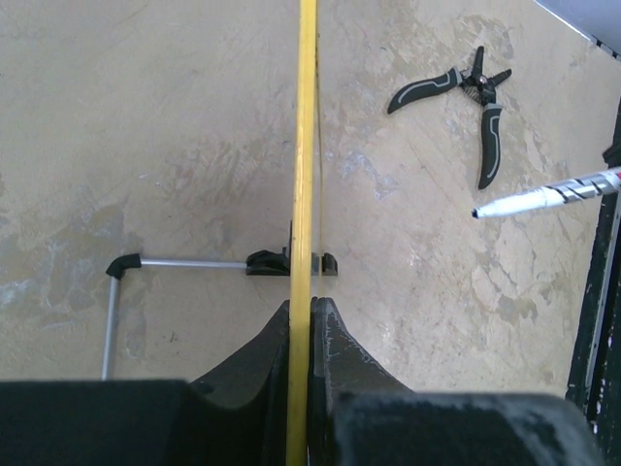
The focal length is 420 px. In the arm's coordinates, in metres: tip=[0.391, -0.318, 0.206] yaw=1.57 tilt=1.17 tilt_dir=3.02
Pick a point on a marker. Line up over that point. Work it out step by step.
Marker: pixel (602, 183)
Where the gripper would land: (255, 340)
Gap right in the picture ~ 0.116 m
Gap up in the picture ~ 0.050 m
Picture right, in the arm's axes = (cos(yaw), sin(yaw)) = (cos(1.57), sin(1.57)) = (0.001, 1.000)
Picture up, in the arm's axes = (-sin(yaw), cos(yaw)) = (-1.000, 0.001)
Move = gap right * picture right + gap up * picture up = 0.116 * (0.001, 1.000) + 0.050 * (-1.000, 0.001) = (-0.050, 0.116) m
Target = tip + move = (0.391, -0.318) + (-0.050, 0.116) = (0.341, -0.202) m
Length of the move = sqrt((-0.050)**2 + 0.116**2) = 0.126 m
Lined up to begin with (within 0.02 m)? 0.126 >= 0.02, so no
